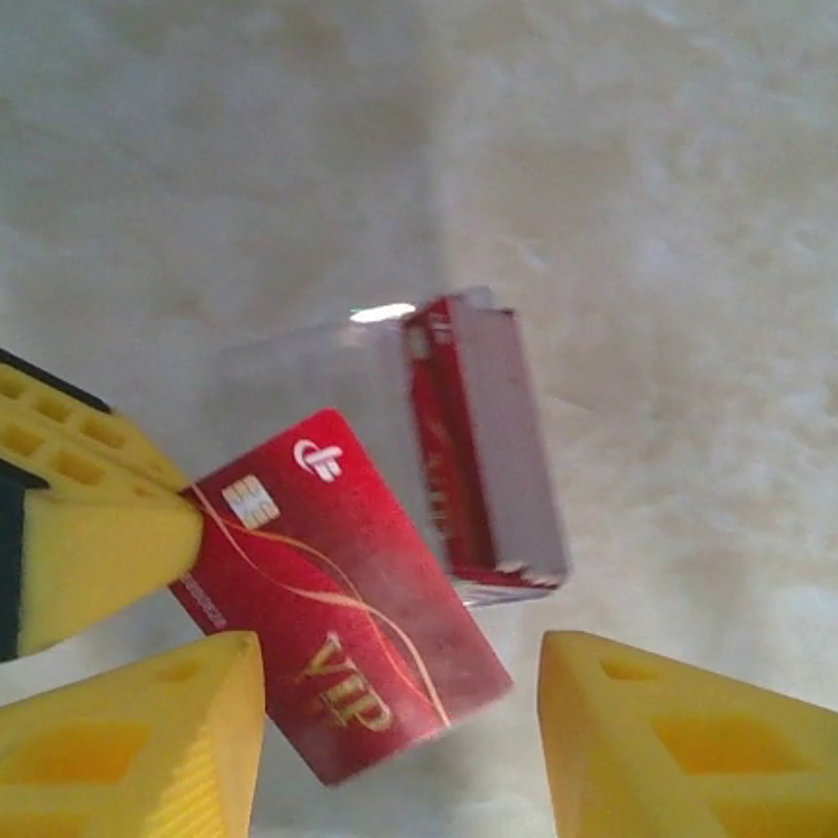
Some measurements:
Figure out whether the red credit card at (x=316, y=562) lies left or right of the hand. Left.
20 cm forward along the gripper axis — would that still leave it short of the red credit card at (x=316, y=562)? No.
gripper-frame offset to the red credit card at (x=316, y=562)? 1.8 cm to the left / 3.7 cm down / 6.6 cm forward.
